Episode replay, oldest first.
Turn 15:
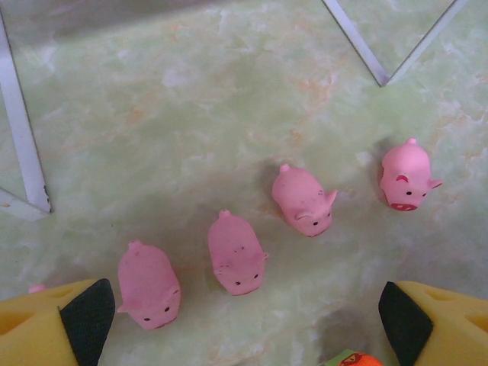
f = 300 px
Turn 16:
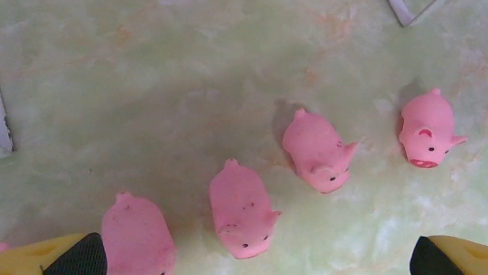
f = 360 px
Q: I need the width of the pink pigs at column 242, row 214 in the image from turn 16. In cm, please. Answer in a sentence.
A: My estimate is 3.1 cm.
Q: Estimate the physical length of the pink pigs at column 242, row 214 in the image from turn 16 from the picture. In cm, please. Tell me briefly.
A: Maybe 4.5 cm.
